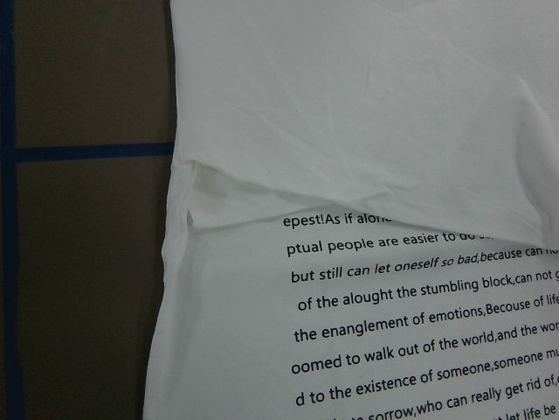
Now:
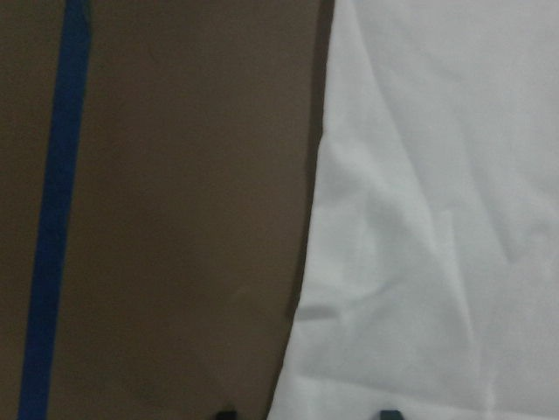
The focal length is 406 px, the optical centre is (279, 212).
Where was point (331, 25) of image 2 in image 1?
out of view
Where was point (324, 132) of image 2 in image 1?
out of view
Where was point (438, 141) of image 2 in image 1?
out of view
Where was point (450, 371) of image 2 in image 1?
out of view
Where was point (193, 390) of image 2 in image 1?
out of view
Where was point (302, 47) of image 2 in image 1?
out of view
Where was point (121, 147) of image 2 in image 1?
out of view
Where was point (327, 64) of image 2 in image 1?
out of view
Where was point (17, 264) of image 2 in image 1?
out of view
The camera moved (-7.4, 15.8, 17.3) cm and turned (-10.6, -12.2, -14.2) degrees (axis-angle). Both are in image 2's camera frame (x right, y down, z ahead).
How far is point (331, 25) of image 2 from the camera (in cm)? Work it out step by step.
Same point in image 1: out of view, so can't triangulate
Depth ≈ 13.7 cm
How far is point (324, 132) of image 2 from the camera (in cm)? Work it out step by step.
Same point in image 1: out of view, so can't triangulate
Depth ≈ 13.9 cm
